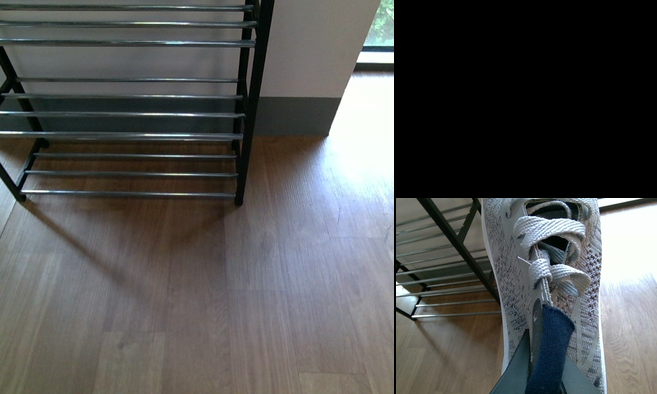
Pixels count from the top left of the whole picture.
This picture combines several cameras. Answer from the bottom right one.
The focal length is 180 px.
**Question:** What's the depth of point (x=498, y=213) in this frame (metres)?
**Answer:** ~0.124 m

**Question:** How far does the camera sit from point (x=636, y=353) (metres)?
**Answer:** ~0.498 m

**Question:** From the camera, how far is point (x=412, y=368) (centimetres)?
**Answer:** ~69.5 cm

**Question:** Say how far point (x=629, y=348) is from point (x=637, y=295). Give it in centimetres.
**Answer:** ~19.3 cm

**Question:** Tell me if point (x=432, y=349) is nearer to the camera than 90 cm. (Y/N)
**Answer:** Y

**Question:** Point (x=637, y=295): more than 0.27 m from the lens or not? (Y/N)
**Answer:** Y

